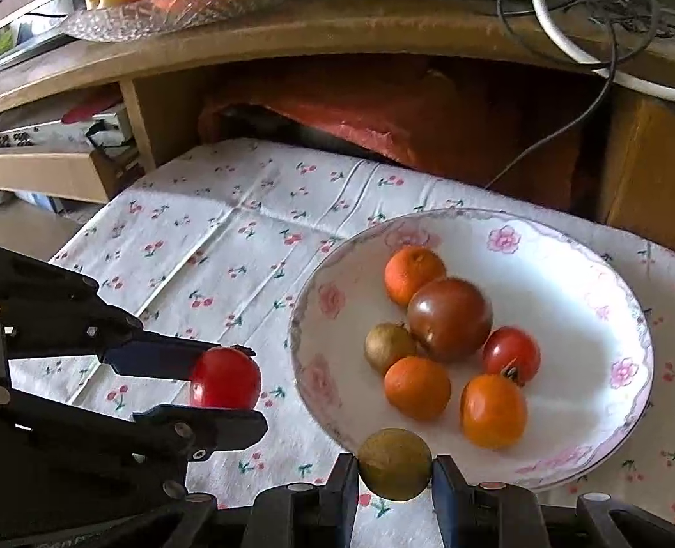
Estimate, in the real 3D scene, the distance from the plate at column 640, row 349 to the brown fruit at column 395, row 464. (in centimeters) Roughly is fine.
15 cm
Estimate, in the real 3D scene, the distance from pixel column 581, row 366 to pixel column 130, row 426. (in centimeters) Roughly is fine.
21 cm
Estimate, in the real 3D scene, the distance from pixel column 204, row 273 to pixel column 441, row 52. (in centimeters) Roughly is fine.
21 cm
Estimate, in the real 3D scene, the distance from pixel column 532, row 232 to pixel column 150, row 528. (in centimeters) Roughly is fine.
26 cm
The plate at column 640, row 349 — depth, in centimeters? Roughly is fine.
20 cm
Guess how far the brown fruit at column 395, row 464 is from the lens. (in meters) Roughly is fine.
0.13 m
